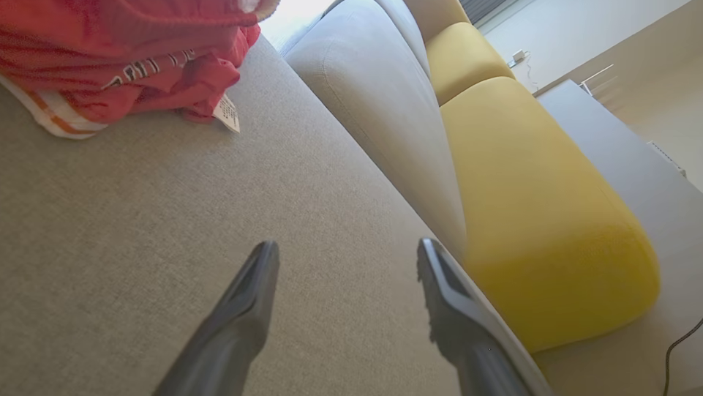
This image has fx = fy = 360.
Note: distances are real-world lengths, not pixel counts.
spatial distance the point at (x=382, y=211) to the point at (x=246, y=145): 0.184 m
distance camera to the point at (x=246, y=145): 0.269 m
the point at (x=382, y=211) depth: 0.404 m
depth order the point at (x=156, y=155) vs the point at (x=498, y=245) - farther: The point at (x=498, y=245)
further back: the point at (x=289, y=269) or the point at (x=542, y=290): The point at (x=542, y=290)
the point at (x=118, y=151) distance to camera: 0.186 m
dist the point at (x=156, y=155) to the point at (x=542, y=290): 0.826 m
